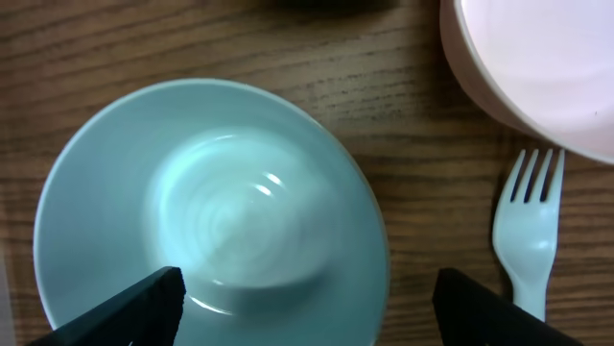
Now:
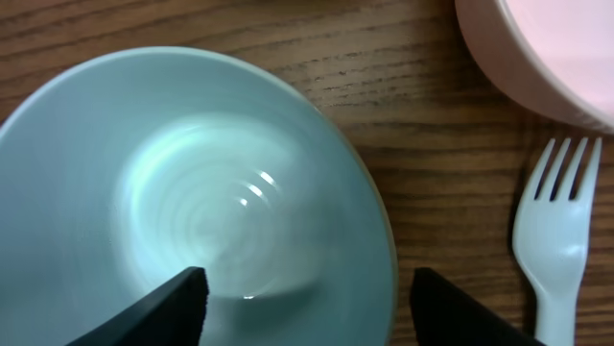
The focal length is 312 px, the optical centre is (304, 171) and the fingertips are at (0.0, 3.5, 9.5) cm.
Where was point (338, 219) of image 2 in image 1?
[338, 218]
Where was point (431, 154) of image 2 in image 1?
[421, 162]
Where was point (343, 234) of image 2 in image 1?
[345, 231]
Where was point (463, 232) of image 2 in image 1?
[450, 229]
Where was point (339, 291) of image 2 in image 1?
[341, 280]
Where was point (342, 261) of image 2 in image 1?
[343, 255]
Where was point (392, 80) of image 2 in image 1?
[388, 98]
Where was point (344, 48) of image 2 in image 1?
[346, 70]
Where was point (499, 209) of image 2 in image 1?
[481, 209]
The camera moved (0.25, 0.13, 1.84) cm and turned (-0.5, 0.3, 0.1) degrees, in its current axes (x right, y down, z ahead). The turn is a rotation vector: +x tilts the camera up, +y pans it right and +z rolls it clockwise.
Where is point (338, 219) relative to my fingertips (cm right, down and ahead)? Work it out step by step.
Match in image 1: (338, 218)
Lens distortion: small
Corrected for the turn = (338, 218) rotated by (0.5, -0.3, -0.1) degrees = (336, 215)
Disparity in y = 215 - 219 = -4 px, too small to triangulate
Depth by eye ≈ 11.2 cm
Right of the camera = (x - centre x) × depth / focal length = (338 - 304) × 11.2 / 312 = 1.2 cm
Down from the camera = (y - centre y) × depth / focal length = (219 - 171) × 11.2 / 312 = 1.7 cm
From the fingertips = (right, down, depth) - fingertips = (1.2, 1.7, 11.2) - (0.0, 3.5, 9.5) = (1.2, -1.8, 1.7) cm
Would closing now pinch that exact spot? no
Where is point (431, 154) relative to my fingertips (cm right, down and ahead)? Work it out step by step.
Match in image 1: (421, 162)
Lens distortion: small
Corrected for the turn = (421, 162) rotated by (0.5, -0.3, -0.1) degrees = (419, 159)
Disparity in x = 419 - 431 = -12 px
Pixels from centre = 419 - 304 = 115 px
Depth = (focal length × move right - pixels from centre × move ahead) / disparity = (312 × 0.25 - 115 × 1.84) / (-12) = (78 - 211.6) / (-12) = -133.6 / (-12) = 11.1 cm
Right of the camera = (x - centre x) × depth / focal length = (431 - 304) × 11.1 / 312 = 4.5 cm
Down from the camera = (y - centre y) × depth / focal length = (154 - 171) × 11.1 / 312 = -0.6 cm
From the fingertips = (right, down, depth) - fingertips = (4.5, -0.6, 11.1) - (0.0, 3.5, 9.5) = (4.5, -4.1, 1.6) cm
Would closing now pinch that exact spot? no
